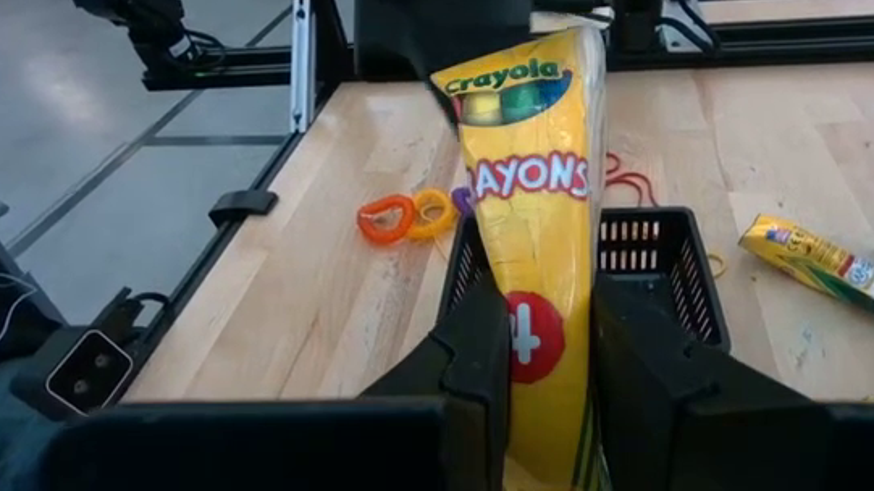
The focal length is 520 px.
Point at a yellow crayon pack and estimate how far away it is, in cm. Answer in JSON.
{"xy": [527, 92], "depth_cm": 10.1}
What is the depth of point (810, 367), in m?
0.307
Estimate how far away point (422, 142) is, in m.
0.533
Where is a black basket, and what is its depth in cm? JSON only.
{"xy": [653, 257], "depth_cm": 36.3}
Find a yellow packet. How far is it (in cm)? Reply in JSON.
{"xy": [824, 267], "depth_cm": 33.3}
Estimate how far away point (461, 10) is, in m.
0.169
